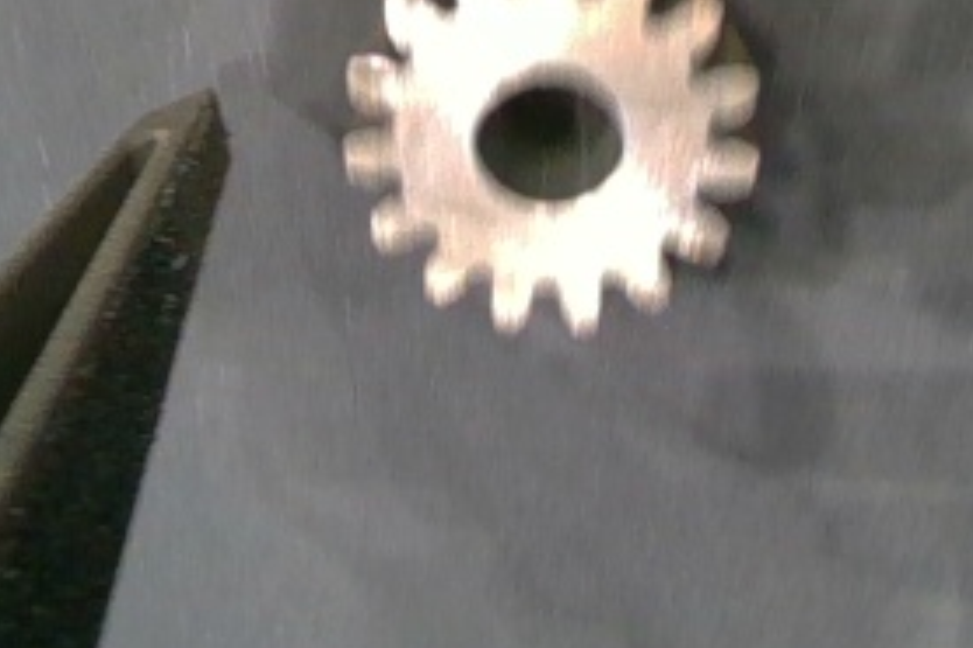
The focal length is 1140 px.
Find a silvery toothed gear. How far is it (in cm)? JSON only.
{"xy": [554, 152], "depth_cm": 12.3}
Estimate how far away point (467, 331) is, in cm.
15.3
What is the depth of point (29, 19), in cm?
13.8
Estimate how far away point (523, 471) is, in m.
0.161
